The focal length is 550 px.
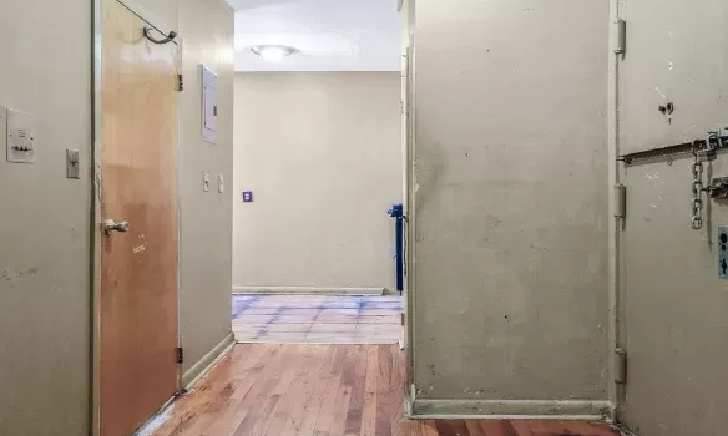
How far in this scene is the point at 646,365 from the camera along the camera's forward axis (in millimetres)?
2115

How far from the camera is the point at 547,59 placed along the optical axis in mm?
2418

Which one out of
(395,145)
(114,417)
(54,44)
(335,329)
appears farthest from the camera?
(395,145)

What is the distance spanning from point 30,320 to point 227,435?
980 millimetres

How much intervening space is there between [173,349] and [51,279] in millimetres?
1077

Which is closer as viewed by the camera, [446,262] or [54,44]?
[54,44]

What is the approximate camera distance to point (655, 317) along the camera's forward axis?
2.03 metres

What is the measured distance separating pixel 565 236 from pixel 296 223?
390 cm

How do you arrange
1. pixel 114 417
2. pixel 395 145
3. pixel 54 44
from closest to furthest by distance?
pixel 54 44, pixel 114 417, pixel 395 145

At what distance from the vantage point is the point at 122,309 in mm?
2256

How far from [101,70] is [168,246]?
3.11ft

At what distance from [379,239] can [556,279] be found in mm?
3564

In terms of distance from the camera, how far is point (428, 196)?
97.1 inches

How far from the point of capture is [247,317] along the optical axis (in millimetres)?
4794

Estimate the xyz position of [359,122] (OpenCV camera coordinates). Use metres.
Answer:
(-0.05, -1.05, 5.95)

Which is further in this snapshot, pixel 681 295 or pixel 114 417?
pixel 114 417

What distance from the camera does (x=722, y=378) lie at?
161 cm

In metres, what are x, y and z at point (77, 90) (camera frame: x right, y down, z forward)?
(-1.01, -0.45, 1.93)

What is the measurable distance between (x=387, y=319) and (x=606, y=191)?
2.57 metres

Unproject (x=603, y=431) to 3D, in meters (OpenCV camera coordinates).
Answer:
(1.01, 0.90, 2.33)

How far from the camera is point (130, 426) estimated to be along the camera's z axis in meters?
2.31

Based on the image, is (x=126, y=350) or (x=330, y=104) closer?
(x=126, y=350)

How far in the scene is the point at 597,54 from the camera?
240 cm
